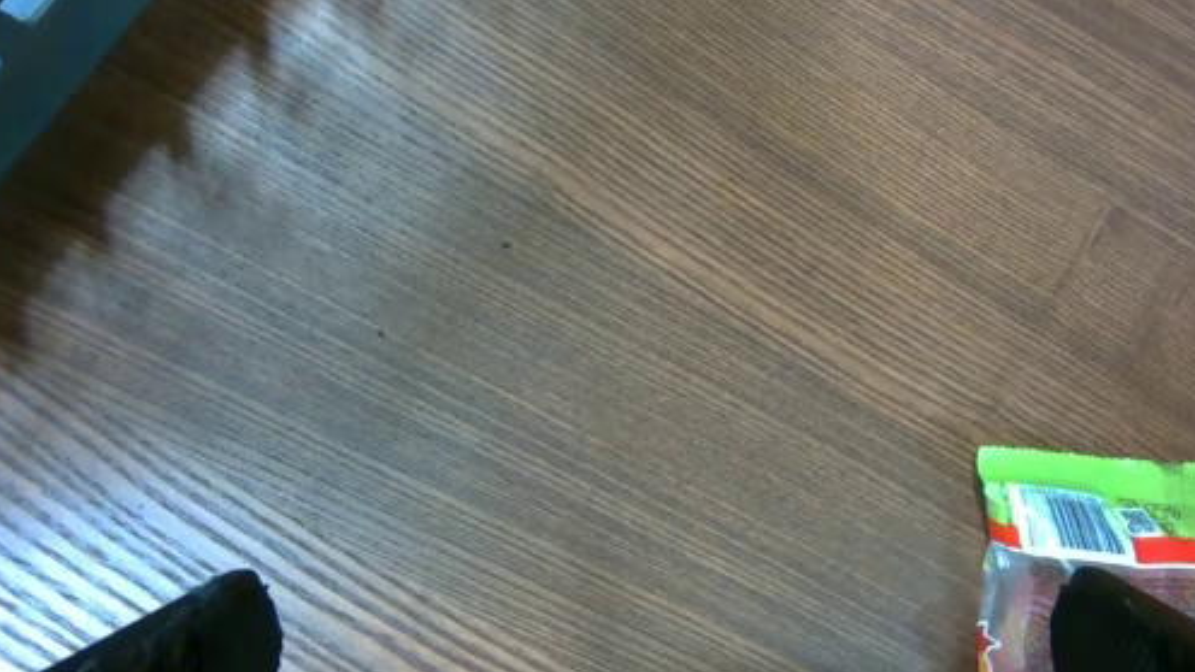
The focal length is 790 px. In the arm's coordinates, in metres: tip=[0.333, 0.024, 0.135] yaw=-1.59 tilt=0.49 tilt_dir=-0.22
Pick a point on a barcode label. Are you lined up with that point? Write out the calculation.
Barcode label: at (1066, 519)
Going straight down, the gripper lands at: (615, 457)
Offset right in the picture: about 0.147 m
Offset up in the picture: about -0.021 m
Picture right, in the arm's axes = (cos(yaw), sin(yaw)) = (cos(-1.59), sin(-1.59)) = (-0.019, -1.000)
Picture up, in the arm's axes = (-sin(yaw), cos(yaw)) = (1.000, -0.019)
Move = offset right * picture right + offset up * picture up = 0.147 * (-0.019, -1.000) + (-0.021) * (1.000, -0.019) = (-0.024, -0.147) m
Goal = tip + move = (0.333, 0.024) + (-0.024, -0.147) = (0.309, -0.123) m
Length of the move = sqrt((-0.024)^2 + (-0.147)^2) = 0.149 m
Lined up (within 0.02 m)? 0.149 >= 0.02, so no
